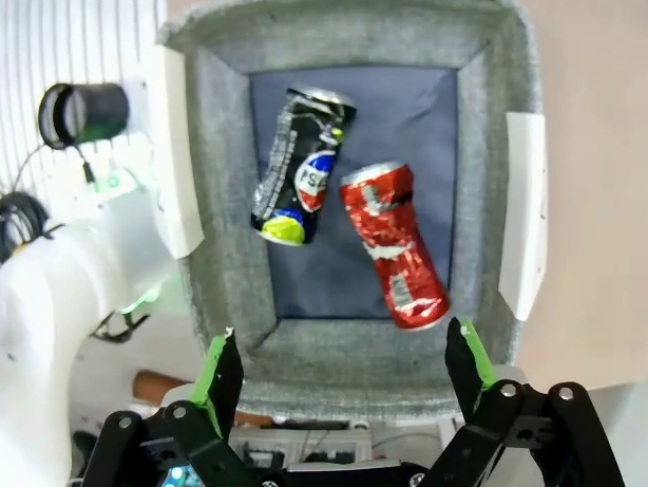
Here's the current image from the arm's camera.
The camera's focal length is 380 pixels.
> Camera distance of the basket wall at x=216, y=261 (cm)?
29.1 cm
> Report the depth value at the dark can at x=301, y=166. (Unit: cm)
26.7 cm
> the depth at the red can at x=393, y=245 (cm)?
27.9 cm
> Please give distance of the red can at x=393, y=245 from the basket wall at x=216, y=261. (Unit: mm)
134 mm
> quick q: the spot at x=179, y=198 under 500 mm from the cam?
yes
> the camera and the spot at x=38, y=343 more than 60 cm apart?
no
